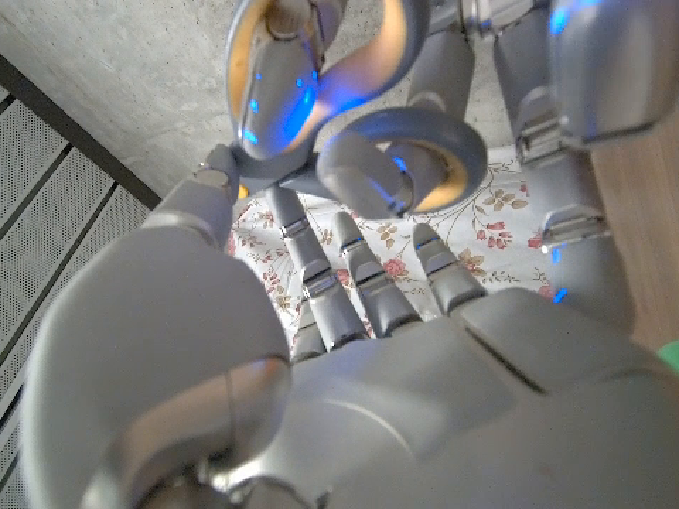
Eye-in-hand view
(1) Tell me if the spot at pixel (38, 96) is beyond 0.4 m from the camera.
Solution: yes
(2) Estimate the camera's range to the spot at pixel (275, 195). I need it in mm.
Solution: It's about 145 mm away.
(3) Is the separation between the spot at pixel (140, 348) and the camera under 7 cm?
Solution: yes
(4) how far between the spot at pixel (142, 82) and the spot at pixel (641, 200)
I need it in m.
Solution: approx 1.16 m
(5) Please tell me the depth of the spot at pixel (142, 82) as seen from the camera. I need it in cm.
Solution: About 91 cm from the camera.
